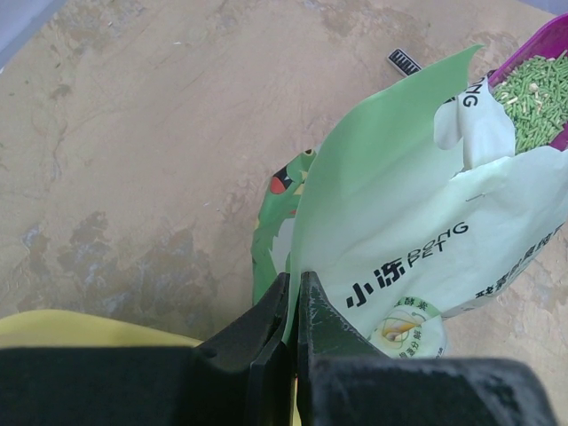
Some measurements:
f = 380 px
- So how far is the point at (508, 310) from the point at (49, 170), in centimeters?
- 47.0 cm
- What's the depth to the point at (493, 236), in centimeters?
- 16.8 cm
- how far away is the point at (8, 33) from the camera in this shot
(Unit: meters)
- 0.453 m
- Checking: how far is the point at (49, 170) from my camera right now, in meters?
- 0.393 m
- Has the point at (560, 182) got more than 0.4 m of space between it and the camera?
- no
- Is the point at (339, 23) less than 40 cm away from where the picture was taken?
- no
